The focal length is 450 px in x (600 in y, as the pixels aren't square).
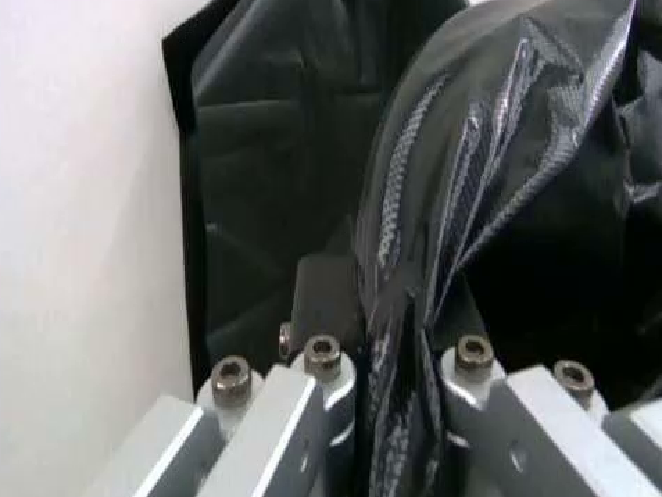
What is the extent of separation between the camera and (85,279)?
0.321 meters

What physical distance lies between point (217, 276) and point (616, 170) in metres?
0.259

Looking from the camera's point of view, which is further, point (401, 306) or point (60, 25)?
point (60, 25)

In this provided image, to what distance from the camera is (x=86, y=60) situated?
29.1cm

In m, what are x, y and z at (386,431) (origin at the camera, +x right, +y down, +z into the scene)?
(0.012, 0.028, 0.093)

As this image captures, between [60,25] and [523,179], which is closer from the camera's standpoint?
[523,179]

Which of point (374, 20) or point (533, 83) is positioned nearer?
point (533, 83)

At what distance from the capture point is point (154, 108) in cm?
31.9

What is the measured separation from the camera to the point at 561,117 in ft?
0.356

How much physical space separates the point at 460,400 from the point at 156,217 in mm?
298

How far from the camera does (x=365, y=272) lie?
0.106 m

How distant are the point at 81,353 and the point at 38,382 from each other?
0.101 feet

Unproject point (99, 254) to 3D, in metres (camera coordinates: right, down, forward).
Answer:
(-0.167, 0.003, 0.322)

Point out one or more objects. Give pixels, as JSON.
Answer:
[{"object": "film", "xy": [397, 410]}]

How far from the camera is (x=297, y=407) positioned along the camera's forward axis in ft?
0.250

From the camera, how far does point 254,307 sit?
0.352 meters

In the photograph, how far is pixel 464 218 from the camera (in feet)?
0.327

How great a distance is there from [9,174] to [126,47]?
3.78 inches
